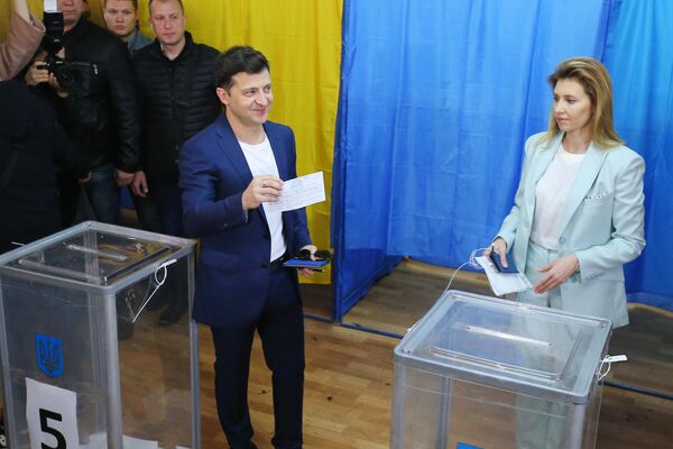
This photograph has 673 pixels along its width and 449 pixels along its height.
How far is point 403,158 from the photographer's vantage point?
3631 millimetres

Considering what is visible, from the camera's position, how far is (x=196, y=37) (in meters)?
4.04

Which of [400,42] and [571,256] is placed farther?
[400,42]

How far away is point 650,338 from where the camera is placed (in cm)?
400

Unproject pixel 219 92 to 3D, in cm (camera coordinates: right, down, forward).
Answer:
(-36, -41, 243)

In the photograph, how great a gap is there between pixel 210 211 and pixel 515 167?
1.58 metres

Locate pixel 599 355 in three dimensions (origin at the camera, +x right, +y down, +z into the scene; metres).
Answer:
(0.62, 0.31, 1.84)

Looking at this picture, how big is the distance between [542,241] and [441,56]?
3.84 feet

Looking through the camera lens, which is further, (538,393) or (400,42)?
(400,42)

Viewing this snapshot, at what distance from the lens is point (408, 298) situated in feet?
14.6

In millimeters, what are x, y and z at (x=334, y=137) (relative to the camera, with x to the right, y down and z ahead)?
(-8, -420, 3777)

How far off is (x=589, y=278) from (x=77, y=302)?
157 cm

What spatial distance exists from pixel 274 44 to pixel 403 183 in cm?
95

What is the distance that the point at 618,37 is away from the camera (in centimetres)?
311

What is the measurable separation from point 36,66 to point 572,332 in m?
2.70

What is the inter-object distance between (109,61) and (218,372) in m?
1.67

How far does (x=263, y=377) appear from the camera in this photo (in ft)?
11.7

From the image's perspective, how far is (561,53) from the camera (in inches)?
124

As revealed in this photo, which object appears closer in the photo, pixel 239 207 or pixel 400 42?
pixel 239 207

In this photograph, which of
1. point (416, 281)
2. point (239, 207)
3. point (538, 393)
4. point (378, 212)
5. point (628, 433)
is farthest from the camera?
point (416, 281)

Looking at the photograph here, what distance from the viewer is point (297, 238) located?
263 centimetres

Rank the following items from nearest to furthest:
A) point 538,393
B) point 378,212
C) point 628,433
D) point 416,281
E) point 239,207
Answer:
point 538,393 < point 239,207 < point 628,433 < point 378,212 < point 416,281

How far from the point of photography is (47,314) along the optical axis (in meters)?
2.31
